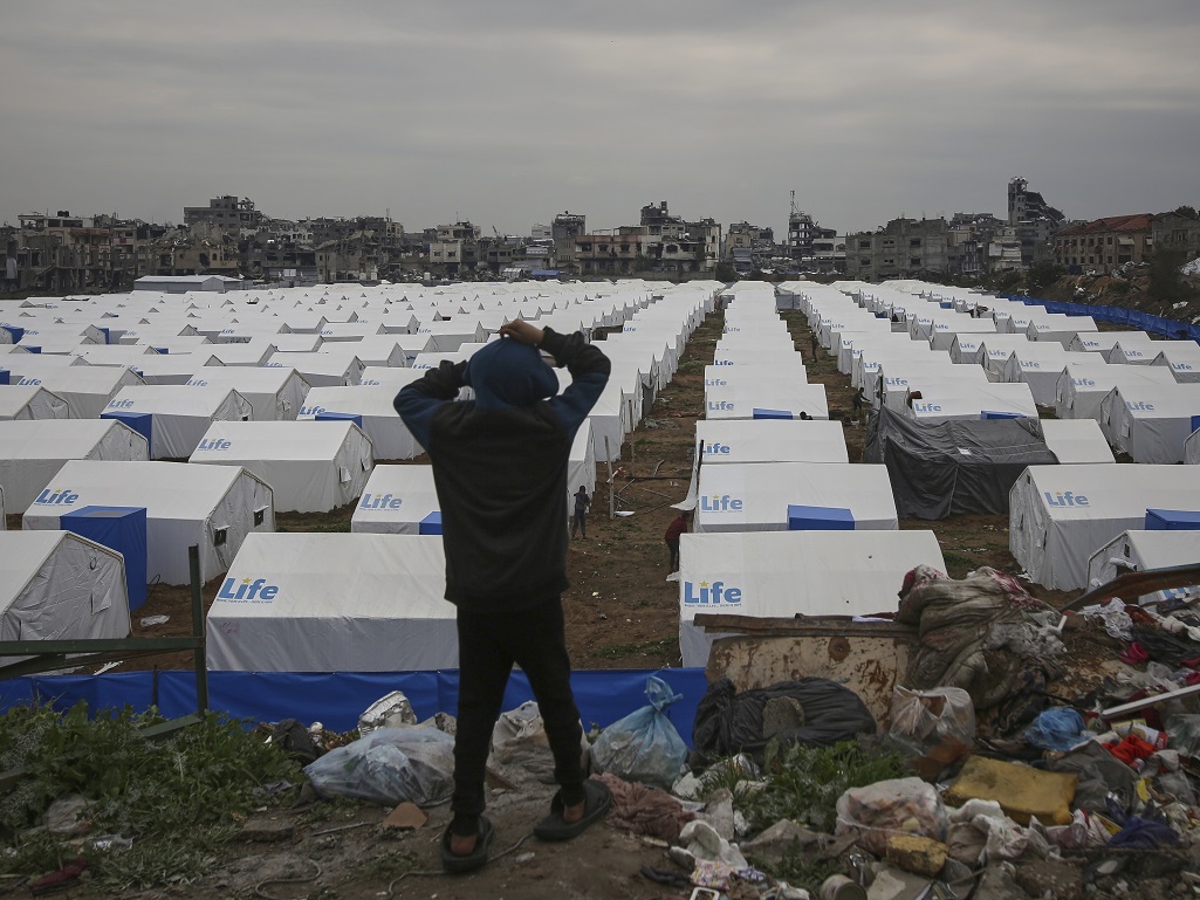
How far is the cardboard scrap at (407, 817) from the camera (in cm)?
483.6
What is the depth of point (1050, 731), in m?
5.47
